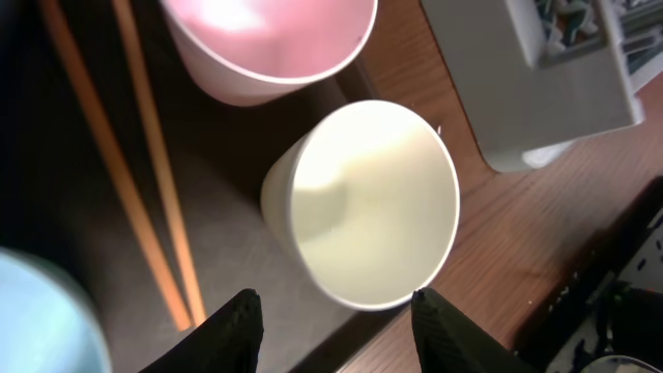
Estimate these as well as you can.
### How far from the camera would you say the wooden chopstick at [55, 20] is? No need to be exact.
Roughly 6 in.

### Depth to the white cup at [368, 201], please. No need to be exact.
Roughly 7 in.

